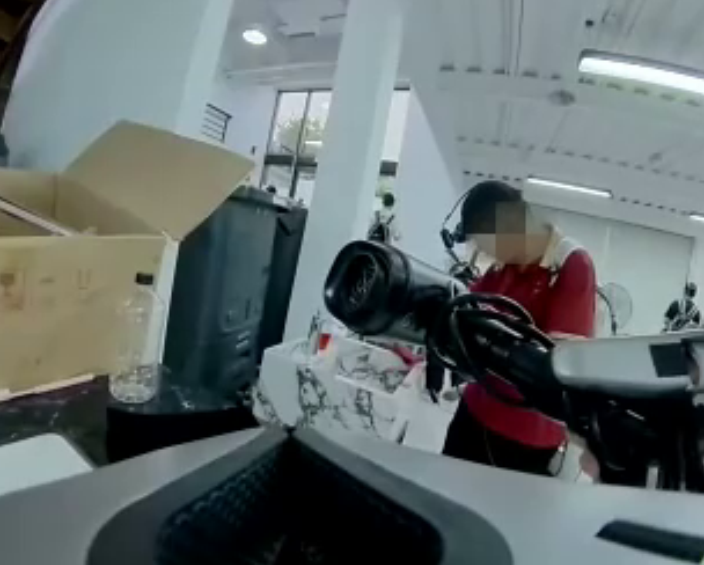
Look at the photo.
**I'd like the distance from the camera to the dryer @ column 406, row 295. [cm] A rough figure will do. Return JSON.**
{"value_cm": 24}

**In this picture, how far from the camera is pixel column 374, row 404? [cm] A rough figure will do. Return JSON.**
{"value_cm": 97}

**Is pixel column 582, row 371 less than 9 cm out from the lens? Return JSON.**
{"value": false}

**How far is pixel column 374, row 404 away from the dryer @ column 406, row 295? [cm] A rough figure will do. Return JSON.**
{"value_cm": 80}

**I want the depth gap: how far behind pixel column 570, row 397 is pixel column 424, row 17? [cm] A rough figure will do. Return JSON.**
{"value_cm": 190}

